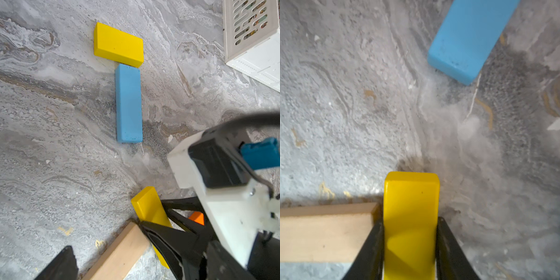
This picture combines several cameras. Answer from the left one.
1. Am I to the right of the short yellow block @ (118,44), meaning I should slide left? Write 1 for yes and 0 for no.
1
2. Am I to the right of the light blue block @ (129,107), meaning I should slide left? Write 1 for yes and 0 for no.
1
3. How far off is the light blue block @ (129,107) from whoever took this picture, in mm? Digits only.
205
4. Forward gap along the gripper's pointing direction between gripper tips and the short yellow block @ (118,44), in mm? Digits only.
174
5. Find how much the short yellow block @ (118,44) is above or below the end effector axis, per the wrist camera. Answer in mm. Digits only. Use signs: + is down.
-99
